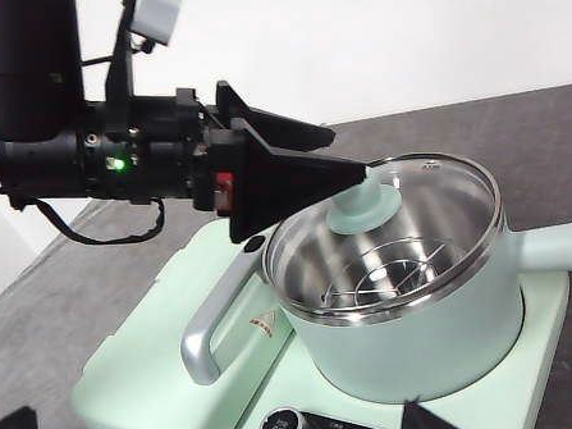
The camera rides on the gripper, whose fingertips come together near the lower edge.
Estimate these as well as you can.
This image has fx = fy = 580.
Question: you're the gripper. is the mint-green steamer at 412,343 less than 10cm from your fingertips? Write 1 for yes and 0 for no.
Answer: 0

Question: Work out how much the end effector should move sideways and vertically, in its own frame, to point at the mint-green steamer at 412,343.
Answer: right by 11.5cm, down by 8.5cm

